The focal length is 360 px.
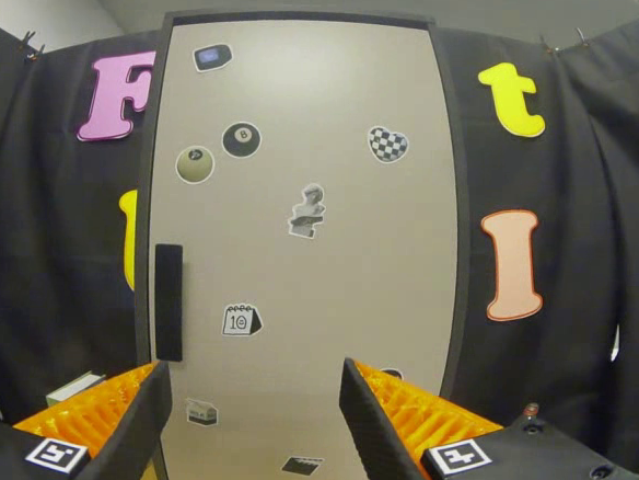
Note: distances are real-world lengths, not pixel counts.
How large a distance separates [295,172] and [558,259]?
0.800 meters

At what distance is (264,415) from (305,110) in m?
0.414

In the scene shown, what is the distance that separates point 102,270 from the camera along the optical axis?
0.742 m

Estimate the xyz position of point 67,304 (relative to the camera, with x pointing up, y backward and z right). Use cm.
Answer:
(-19.4, -72.0, -61.8)

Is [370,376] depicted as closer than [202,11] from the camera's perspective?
Yes

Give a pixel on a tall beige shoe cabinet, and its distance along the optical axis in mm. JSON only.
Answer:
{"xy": [313, 255], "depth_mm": 377}

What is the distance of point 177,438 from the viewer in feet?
1.245

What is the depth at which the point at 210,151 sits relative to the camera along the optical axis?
1.219ft

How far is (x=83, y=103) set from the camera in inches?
30.19

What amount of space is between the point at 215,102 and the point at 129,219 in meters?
0.524

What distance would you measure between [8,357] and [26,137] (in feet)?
2.392

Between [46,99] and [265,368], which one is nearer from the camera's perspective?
[265,368]

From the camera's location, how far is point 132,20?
1.626 m

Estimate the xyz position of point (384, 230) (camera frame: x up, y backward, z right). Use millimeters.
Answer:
(11, -383, 71)

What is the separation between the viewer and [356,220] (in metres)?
0.381

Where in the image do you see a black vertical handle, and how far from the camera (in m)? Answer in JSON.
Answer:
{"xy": [169, 301], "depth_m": 0.350}

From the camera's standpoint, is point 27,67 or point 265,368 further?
point 27,67

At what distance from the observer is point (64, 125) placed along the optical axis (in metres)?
0.755

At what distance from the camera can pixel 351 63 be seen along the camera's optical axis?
384 millimetres
